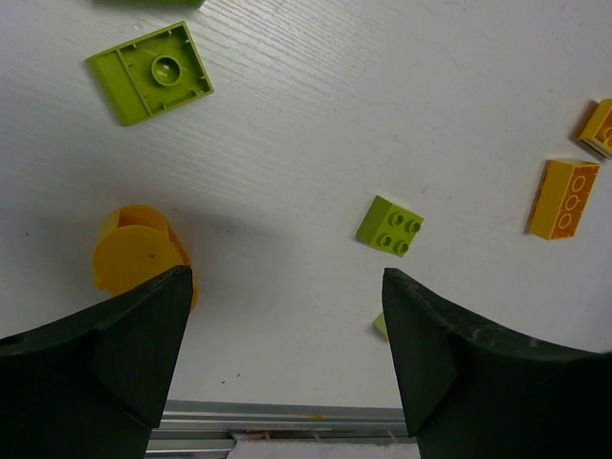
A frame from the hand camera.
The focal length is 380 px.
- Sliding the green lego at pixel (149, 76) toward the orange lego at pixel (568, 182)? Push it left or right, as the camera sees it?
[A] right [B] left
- [A]
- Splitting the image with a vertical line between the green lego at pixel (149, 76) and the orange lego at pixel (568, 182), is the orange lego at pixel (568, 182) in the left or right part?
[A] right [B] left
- [A]
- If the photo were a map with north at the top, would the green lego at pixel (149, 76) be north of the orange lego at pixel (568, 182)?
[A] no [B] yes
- [B]
